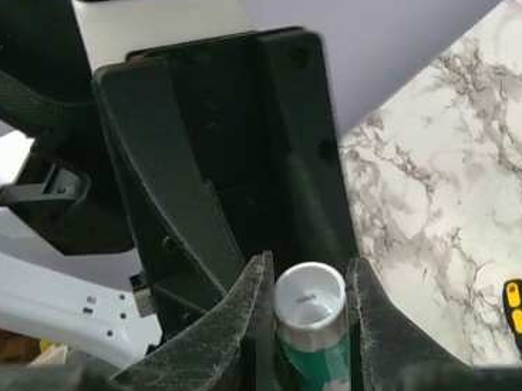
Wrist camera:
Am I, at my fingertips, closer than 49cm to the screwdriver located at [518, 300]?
yes

